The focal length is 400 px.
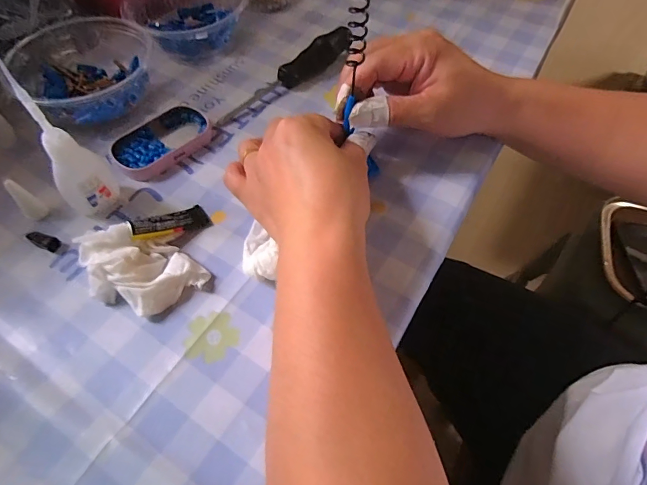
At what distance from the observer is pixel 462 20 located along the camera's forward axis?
1.443 ft

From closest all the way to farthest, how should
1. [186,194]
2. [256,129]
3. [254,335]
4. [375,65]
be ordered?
1. [254,335]
2. [375,65]
3. [186,194]
4. [256,129]

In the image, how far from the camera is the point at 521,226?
111.9 cm

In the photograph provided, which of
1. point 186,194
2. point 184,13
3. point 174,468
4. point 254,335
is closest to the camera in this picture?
point 174,468

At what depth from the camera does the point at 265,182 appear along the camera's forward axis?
0.25 meters

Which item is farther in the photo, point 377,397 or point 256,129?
point 256,129

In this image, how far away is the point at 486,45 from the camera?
1.356ft

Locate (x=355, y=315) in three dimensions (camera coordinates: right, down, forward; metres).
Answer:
(0.015, 0.035, 0.193)

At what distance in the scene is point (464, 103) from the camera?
28.3cm

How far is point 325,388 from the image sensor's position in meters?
0.17

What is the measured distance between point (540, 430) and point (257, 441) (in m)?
0.31

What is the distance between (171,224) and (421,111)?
19.0 centimetres

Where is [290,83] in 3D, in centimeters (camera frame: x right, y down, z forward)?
(-3.1, -14.8, 37.5)

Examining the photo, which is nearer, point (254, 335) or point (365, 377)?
point (365, 377)

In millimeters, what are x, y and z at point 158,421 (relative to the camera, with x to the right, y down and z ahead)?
(-90, 98, 221)

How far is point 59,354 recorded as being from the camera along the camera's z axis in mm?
240

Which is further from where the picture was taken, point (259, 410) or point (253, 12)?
point (253, 12)

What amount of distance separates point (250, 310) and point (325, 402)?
103 millimetres

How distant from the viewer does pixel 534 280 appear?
110.0 centimetres

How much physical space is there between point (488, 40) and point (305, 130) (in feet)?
0.94

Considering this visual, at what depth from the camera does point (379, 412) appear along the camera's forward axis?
171mm

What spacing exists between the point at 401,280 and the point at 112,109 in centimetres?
27.3
